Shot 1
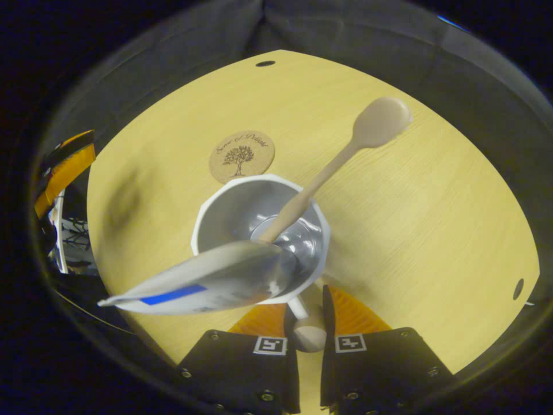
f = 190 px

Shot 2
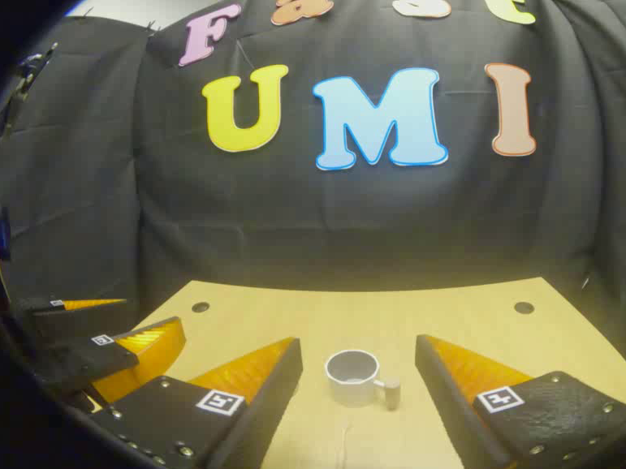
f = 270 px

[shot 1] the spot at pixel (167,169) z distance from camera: 268 mm
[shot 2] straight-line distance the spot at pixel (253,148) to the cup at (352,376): 686 mm
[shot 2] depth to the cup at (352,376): 365 mm
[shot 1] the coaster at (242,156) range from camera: 242 mm
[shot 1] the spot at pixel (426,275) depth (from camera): 146 mm
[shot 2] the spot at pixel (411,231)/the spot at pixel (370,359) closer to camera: The spot at pixel (370,359)
